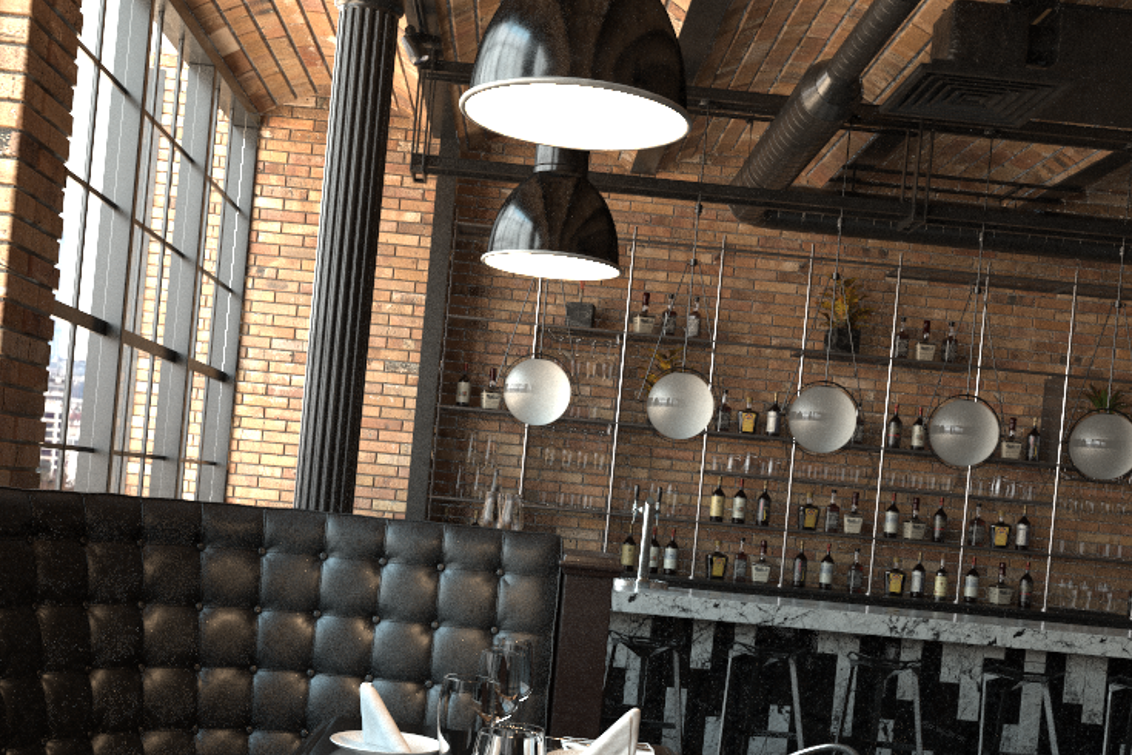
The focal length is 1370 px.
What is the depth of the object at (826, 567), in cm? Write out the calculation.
Opposite edges: (829, 544), (824, 590)
Physical size ≈ 30.1 cm
Size in the image = sqrt((829 - 824)^2 + (590 - 544)^2) = 46 px
Depth = focal length * physical size / size in the image = 1370 * 30.1 / 46 = 896.5 cm
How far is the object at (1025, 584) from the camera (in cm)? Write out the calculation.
Opposite edges: (1027, 564), (1021, 608)
Physical size ≈ 29.2 cm
Size in the image = sqrt((1027 - 1021)^2 + (608 - 564)^2) = 44 px
Depth = focal length * physical size / size in the image = 1370 * 29.2 / 44 = 909.2 cm
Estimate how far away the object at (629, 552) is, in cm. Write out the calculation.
Opposite edges: (632, 525), (632, 572)
Physical size ≈ 30.1 cm
Size in the image = 572 - 525 = 47 px
Depth = focal length * physical size / size in the image = 1370 * 30.1 / 47 = 877.4 cm
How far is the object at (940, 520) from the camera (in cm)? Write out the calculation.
Opposite edges: (940, 498), (940, 542)
Physical size ≈ 28.5 cm
Size in the image = 542 - 498 = 44 px
Depth = focal length * physical size / size in the image = 1370 * 28.5 / 44 = 887.4 cm
